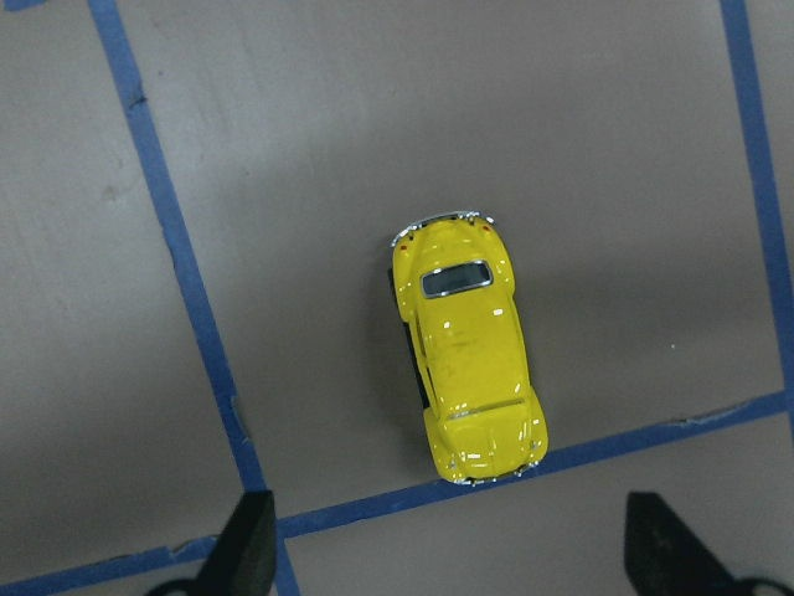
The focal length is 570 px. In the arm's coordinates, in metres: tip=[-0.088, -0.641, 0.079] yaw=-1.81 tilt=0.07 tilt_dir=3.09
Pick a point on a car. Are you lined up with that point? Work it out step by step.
Car: pixel (453, 282)
Where the gripper would land: (430, 423)
Error right in the picture ≈ 0.008 m
Error up in the picture ≈ 0.055 m
Picture right, in the arm's axes = (cos(yaw), sin(yaw)) = (cos(-1.81), sin(-1.81)) = (-0.237, -0.972)
Picture up, in the arm's axes = (-sin(yaw), cos(yaw)) = (0.972, -0.237)
Move = error right · picture right + error up · picture up = 0.008 · (-0.237, -0.972) + 0.055 · (0.972, -0.237) = (0.052, -0.021) m
New position = tip + move = (-0.088, -0.641) + (0.052, -0.021) = (-0.036, -0.662) m
Length of the move = √(0.052² + (-0.021)²) = 0.056 m
Lined up (within 0.02 m)? 0.056 ≥ 0.02, so no
